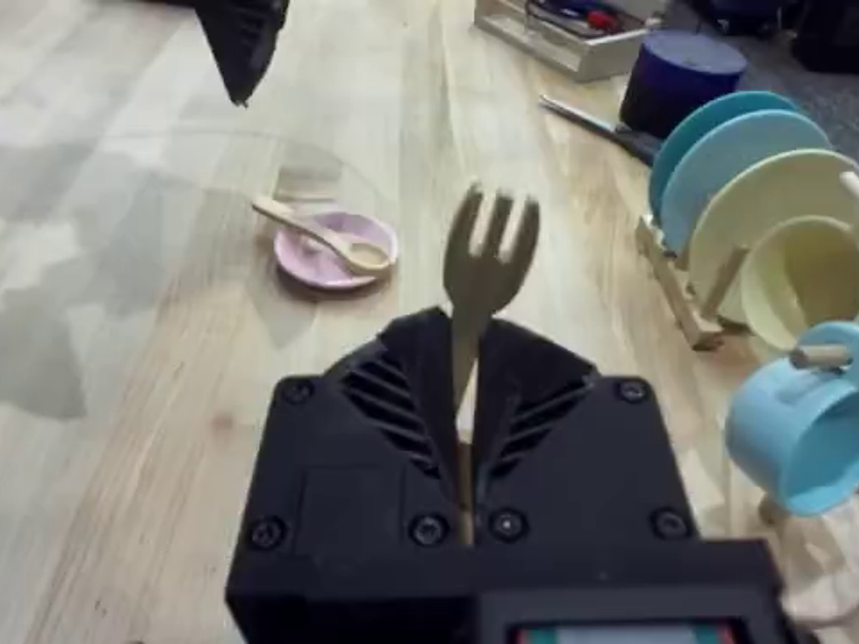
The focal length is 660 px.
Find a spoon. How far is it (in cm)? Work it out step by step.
Position in the image: (364, 256)
Endpoints: (258, 212), (391, 270)
Apparent size = √((391 − 258)² + (270 − 212)²) = 145 px
True size ≈ 10.1 cm
Depth = focal length × true size / apparent size = 660 × 10.1 / 145 = 46.0 cm
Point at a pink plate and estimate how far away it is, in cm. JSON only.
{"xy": [306, 260], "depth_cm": 42.6}
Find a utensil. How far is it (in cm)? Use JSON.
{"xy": [637, 142], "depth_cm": 59.9}
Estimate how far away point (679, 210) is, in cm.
41.7
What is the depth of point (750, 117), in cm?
38.0
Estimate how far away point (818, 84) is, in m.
3.120
